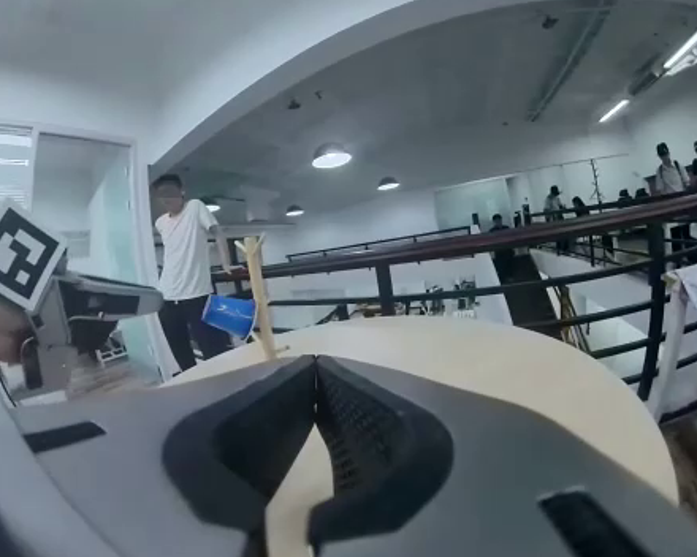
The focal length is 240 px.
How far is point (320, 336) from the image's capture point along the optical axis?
802 mm

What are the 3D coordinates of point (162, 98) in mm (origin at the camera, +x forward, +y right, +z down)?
(1567, -1866, -1771)

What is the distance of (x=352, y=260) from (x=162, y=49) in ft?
9.543

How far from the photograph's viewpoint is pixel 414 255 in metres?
0.997

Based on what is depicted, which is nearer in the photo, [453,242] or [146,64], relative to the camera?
[453,242]

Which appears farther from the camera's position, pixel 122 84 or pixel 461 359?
pixel 122 84

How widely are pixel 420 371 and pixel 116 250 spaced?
2.852 metres

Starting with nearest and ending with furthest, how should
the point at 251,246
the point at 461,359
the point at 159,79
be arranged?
the point at 251,246
the point at 461,359
the point at 159,79

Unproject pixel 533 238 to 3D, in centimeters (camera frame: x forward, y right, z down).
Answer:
(80.0, 70.5, -12.9)

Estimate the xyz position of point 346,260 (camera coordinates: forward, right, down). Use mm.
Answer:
(1142, -11, -85)

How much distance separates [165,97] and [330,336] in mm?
2700

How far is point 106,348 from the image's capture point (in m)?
2.319

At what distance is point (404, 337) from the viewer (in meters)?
0.691

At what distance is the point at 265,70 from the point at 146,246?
1.785 meters

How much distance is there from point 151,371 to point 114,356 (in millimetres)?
1064

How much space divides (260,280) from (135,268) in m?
2.162

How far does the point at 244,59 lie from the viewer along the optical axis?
1.096 meters

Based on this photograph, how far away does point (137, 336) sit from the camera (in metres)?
1.958

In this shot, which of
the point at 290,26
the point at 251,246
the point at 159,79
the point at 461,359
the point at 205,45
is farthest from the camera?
the point at 159,79

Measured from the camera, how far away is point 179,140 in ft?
4.783

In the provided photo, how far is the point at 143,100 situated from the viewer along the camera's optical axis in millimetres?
1467

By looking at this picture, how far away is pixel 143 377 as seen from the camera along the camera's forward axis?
75.70 inches

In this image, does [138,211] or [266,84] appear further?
[138,211]
